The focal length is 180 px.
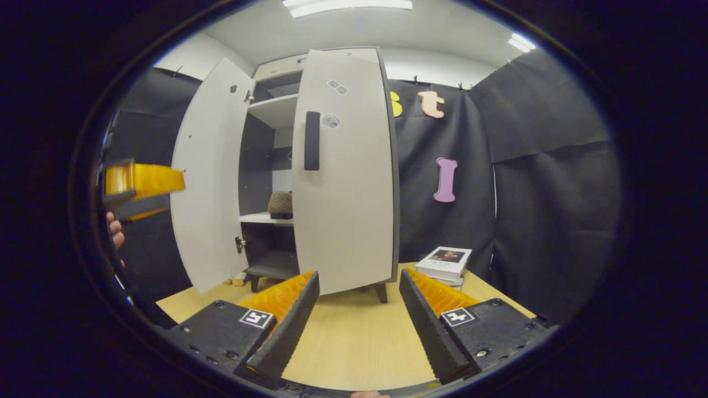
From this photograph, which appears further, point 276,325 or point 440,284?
point 440,284

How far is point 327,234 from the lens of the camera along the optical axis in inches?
15.81

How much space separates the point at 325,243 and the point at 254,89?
0.704m

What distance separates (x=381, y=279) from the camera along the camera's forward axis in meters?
0.466

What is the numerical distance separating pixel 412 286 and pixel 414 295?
0.41 inches

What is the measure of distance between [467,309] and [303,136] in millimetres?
423

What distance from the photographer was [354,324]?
38.4 cm

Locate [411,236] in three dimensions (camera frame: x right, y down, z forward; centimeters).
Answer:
(33.1, 21.8, 98.3)

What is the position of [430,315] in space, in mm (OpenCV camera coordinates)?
(43, 72, 75)

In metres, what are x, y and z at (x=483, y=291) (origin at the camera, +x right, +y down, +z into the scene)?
(0.474, 0.365, 0.440)

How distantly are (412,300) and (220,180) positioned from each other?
1.830 feet

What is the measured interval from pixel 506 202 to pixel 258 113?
1357 millimetres

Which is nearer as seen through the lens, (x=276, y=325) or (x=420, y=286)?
(x=276, y=325)

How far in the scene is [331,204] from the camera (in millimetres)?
406

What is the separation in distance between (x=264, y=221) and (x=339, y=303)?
385mm

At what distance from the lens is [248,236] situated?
543 mm

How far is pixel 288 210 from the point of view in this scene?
1.484ft

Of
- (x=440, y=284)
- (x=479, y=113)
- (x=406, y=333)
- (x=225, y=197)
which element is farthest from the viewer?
(x=479, y=113)

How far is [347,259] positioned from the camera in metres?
0.423

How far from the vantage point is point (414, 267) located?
2.760 feet

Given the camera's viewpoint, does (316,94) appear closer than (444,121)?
Yes

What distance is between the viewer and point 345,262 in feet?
1.382

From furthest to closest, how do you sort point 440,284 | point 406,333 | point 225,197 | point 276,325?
1. point 225,197
2. point 406,333
3. point 440,284
4. point 276,325
